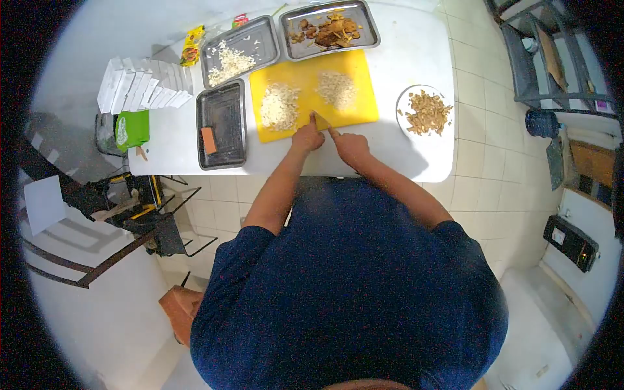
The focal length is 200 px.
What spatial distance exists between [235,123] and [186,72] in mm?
407

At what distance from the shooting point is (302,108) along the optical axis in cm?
66.8

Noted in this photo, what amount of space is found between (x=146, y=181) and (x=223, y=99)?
160.4 cm

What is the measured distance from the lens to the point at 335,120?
66.5 centimetres

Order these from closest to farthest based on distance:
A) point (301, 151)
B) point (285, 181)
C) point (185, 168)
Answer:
point (285, 181) → point (301, 151) → point (185, 168)

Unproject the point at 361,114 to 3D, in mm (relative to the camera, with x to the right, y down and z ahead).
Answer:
(132, -282, 654)

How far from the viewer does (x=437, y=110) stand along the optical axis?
0.595 metres

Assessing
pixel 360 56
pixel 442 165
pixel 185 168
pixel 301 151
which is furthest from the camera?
pixel 185 168

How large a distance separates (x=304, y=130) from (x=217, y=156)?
0.427 meters

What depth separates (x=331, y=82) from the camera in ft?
1.998

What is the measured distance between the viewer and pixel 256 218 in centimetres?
37.9

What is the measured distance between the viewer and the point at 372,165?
48.8 cm

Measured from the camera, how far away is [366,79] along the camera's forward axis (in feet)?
2.049

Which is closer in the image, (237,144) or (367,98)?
(367,98)

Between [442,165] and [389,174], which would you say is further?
[442,165]

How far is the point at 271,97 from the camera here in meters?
0.634

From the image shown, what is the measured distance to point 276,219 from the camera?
0.376 meters

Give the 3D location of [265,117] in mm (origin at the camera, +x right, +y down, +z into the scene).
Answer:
(-208, -278, 662)

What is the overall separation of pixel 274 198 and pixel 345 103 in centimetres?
42.8

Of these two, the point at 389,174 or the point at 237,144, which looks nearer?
the point at 389,174

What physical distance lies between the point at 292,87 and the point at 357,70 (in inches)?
9.64

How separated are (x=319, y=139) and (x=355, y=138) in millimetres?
113

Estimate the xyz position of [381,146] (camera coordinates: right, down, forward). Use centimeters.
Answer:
(21.0, -17.5, 69.5)
